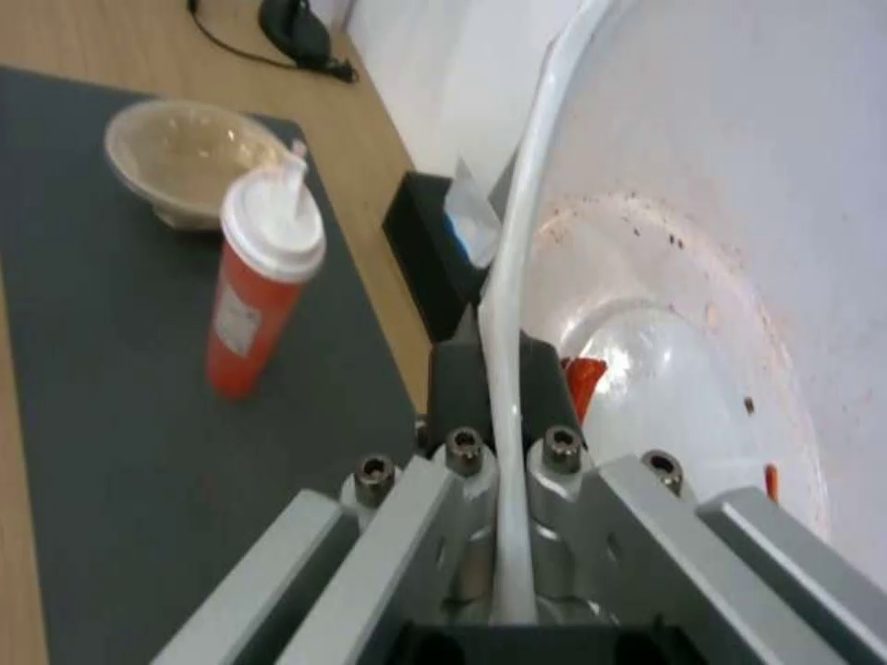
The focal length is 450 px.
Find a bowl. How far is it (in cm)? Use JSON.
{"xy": [176, 153], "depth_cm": 56.2}
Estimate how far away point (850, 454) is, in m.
0.185
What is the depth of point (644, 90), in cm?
15.5
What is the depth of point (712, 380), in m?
0.193
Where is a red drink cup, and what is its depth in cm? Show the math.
Pixel: (273, 227)
Opposite edges: (219, 272), (307, 281)
Span in the image = sqrt((307 - 219)^2 + (281 - 272)^2) = 88 px
True span ≈ 7.9 cm
Depth = focal length * true span / span in the image = 450 * 7.9 / 88 = 40.4 cm
